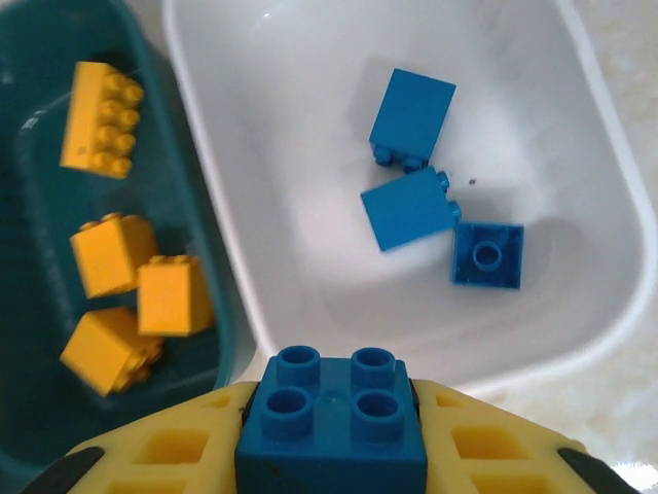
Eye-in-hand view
**depth of the blue brick @ x=331, y=412**
7.1 cm

**Estimate the distance between the camera and pixel x=496, y=331.**
21.7 cm

**So how far away from us is the white tub @ x=278, y=134 in this picture?**
24.1 cm

**Give me the depth of pixel x=408, y=304.**
22.6 cm

